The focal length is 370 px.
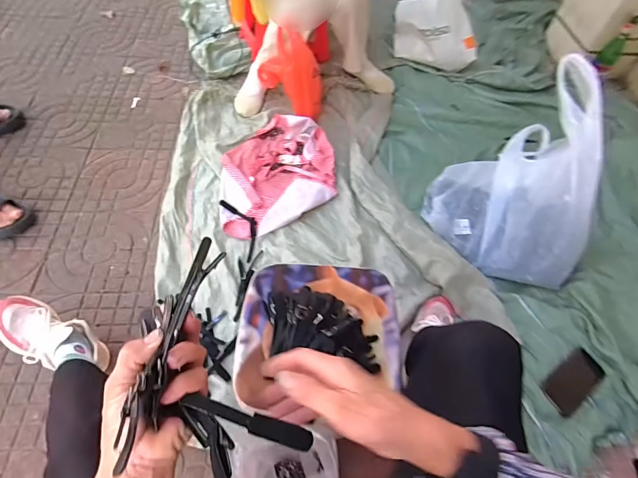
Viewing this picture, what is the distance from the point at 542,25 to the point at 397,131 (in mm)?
1085

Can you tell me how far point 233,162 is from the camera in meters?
1.180

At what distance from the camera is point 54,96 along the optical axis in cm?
134.8

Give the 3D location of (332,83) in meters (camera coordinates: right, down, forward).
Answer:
(0.053, -0.602, 1.441)

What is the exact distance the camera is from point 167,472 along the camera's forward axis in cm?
28.8

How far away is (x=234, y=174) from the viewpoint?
45.08 inches

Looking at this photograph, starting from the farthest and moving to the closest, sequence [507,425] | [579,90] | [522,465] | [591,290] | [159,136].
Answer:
[159,136], [591,290], [579,90], [507,425], [522,465]

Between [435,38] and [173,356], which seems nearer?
[173,356]

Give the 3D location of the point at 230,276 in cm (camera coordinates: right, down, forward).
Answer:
(-22.6, 9.5, 96.2)

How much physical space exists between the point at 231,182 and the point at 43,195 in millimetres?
543

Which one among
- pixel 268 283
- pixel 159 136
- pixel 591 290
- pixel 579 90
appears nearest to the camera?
pixel 268 283

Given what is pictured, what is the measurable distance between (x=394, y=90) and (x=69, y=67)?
127.7 centimetres

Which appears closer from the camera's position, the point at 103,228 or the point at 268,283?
the point at 268,283

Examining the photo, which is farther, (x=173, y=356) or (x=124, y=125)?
(x=124, y=125)

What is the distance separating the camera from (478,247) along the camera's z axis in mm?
1001

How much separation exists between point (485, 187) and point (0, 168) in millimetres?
1467

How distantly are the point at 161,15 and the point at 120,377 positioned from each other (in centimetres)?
191.0

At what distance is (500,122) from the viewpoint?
1363 mm

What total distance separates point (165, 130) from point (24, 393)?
0.864m

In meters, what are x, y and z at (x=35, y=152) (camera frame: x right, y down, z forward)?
(-0.905, -0.278, 1.194)

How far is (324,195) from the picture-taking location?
3.629 ft

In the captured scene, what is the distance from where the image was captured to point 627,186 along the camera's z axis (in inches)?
45.51

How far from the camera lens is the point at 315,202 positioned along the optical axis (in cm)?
109.3
